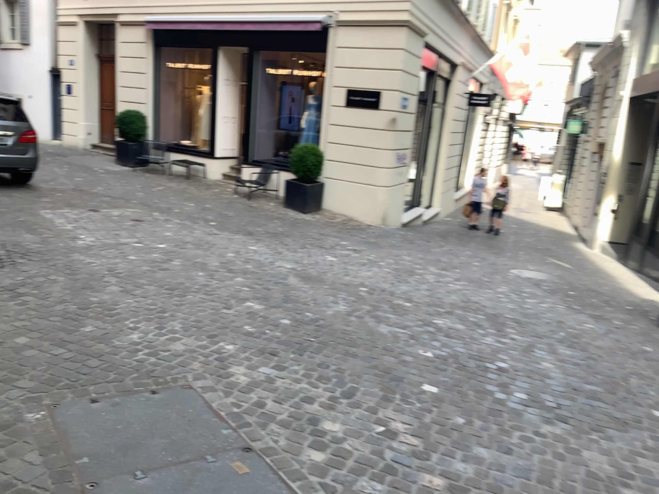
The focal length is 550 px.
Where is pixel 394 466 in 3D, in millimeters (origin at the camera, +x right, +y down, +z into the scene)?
(310, 972, 2438)

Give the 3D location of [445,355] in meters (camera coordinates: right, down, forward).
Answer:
(0.88, 0.79, 4.00)

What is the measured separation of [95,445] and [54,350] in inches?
44.2

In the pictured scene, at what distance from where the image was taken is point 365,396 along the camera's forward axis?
3121 mm

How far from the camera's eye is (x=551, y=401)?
11.1ft

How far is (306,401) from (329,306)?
193 cm

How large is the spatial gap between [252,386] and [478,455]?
1.25 metres

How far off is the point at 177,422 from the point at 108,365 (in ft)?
2.51

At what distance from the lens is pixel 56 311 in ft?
12.7

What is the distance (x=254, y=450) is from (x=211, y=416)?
360 millimetres

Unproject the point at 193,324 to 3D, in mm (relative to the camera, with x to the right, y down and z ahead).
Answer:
(-945, 555, 3953)

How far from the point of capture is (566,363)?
13.8 feet

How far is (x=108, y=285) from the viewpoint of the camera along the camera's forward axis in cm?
462

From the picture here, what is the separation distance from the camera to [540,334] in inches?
193

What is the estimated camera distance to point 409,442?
2.66 meters

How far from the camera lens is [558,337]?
492 centimetres

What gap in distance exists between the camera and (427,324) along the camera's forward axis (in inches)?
186
